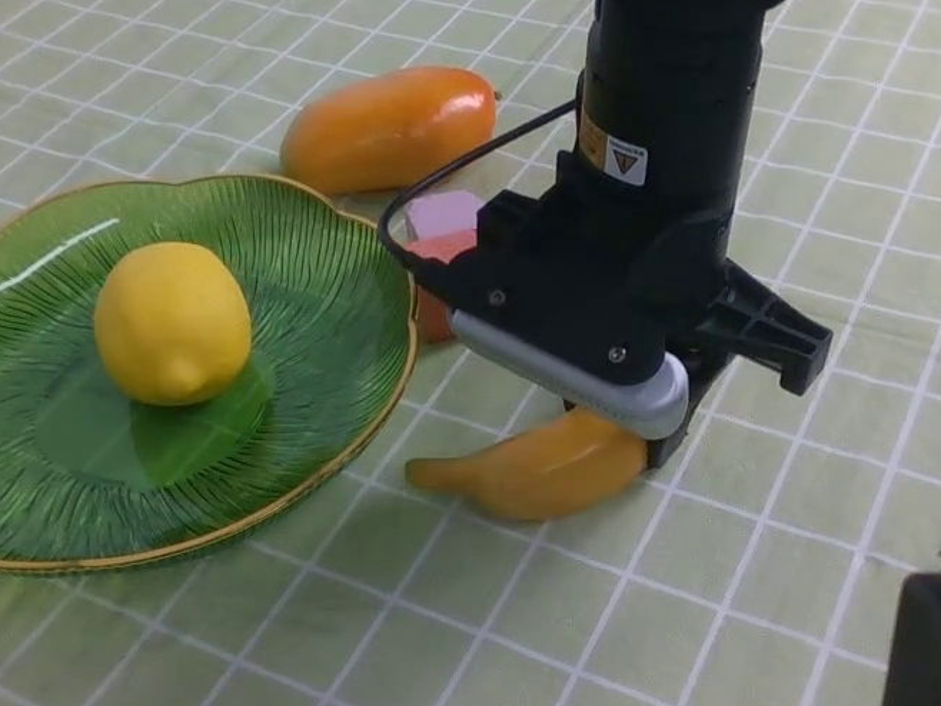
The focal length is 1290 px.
Is the width of the lemon seen at <169, 317> above 0.03 meters? Write 1 for yes and 0 for no.
1

For this image, determine the depth of the lemon seen at <169, 317>.
0.537 meters

Depth reading at the banana seen at <558, 468>?
0.498 meters

